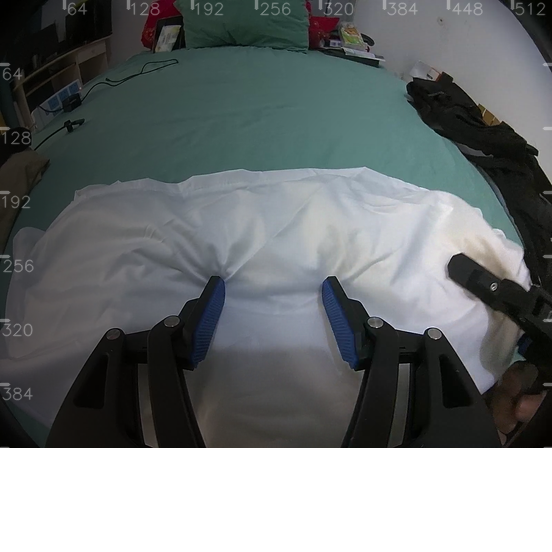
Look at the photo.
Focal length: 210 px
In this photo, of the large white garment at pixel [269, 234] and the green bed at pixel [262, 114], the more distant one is the green bed.
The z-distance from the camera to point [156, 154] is 0.190 m.
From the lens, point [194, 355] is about 0.061 m away.
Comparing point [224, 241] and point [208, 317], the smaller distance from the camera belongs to point [208, 317].
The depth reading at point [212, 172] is 0.180 m.
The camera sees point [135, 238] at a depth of 0.121 m.
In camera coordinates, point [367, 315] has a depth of 0.077 m.
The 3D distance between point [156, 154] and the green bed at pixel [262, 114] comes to 0.145 m.
